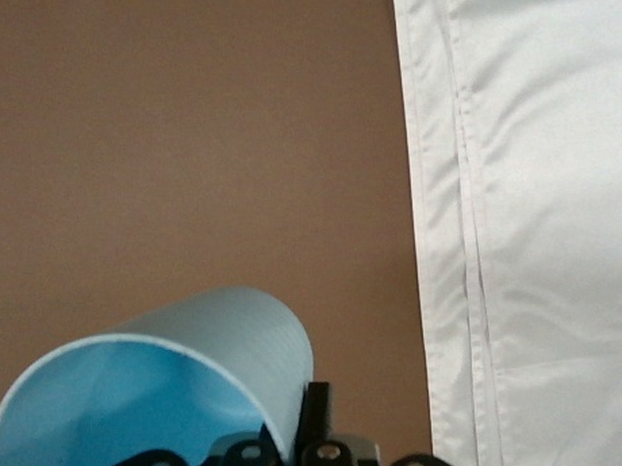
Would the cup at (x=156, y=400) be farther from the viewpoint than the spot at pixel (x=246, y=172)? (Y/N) N
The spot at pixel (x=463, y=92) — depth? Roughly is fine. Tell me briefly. Estimated at 46 cm.
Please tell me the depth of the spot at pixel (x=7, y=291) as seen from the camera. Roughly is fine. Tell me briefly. Looks like 55 cm.
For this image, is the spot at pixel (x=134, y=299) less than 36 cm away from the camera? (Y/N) N
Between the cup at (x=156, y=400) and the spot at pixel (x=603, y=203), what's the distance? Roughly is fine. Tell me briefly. About 42 cm.
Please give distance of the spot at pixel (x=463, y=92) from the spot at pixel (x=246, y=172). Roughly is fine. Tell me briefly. Best guess: 21 cm.
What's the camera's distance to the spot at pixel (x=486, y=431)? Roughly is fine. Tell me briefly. Approximately 49 cm.
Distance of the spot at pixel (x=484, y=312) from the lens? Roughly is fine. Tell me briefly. 48 cm or so.
